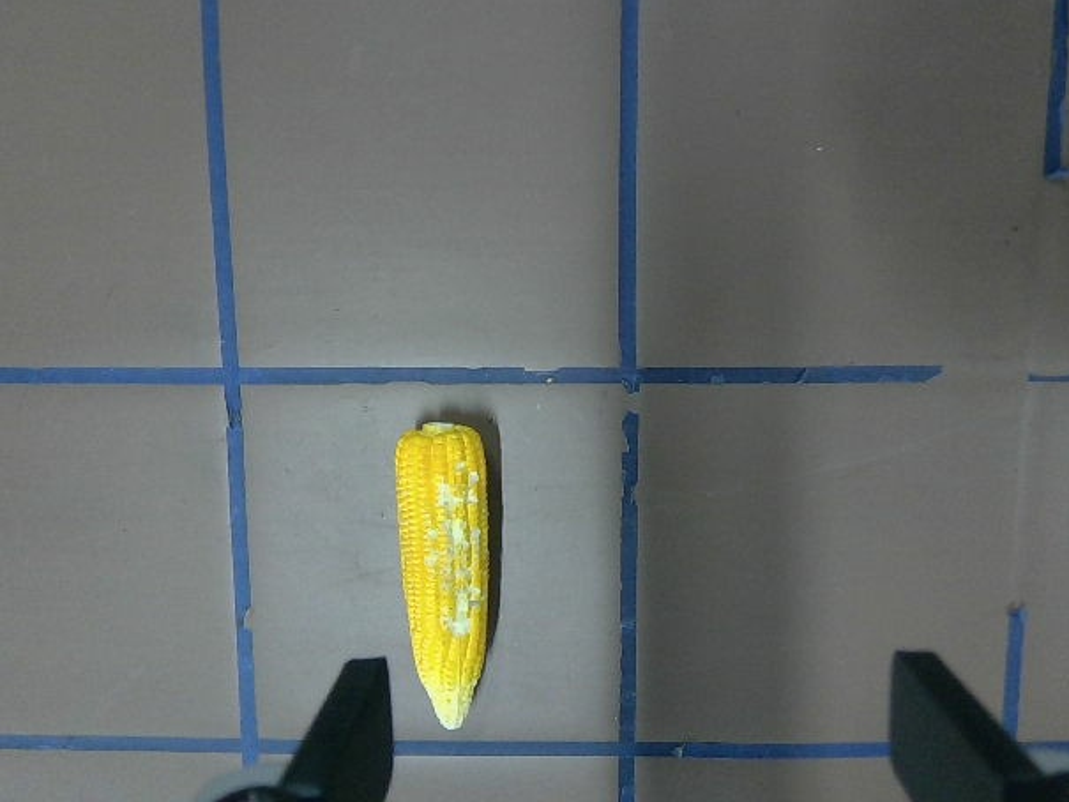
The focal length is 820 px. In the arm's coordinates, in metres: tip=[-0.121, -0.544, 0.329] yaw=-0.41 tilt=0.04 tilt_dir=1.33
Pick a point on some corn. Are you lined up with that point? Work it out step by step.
Corn: at (442, 467)
Where the gripper would land: (599, 434)
Error right in the image ≈ -0.087 m
Error up in the image ≈ -0.011 m
Image right, in the arm's axes = (cos(yaw), sin(yaw)) = (cos(-0.41), sin(-0.41)) = (0.917, -0.399)
Image up, in the arm's axes = (-sin(yaw), cos(yaw)) = (0.399, 0.917)
Move = error right · image right + error up · image up = -0.087 · (0.917, -0.399) + (-0.011) · (0.399, 0.917) = (-0.084, 0.025) m
New position = tip + move = (-0.121, -0.544) + (-0.084, 0.025) = (-0.205, -0.519) m
Length of the move = √((-0.084)² + 0.025²) = 0.088 m
Lined up (within 0.02 m)? 0.088 ≥ 0.02, so no
